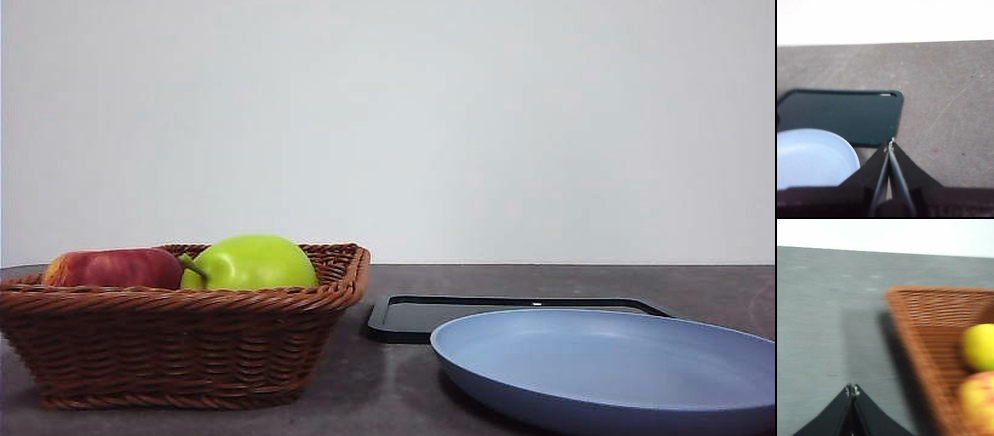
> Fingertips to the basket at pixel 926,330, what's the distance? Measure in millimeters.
278mm
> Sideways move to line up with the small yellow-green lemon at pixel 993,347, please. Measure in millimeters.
152mm right
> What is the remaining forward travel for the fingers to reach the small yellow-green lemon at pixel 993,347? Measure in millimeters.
140mm
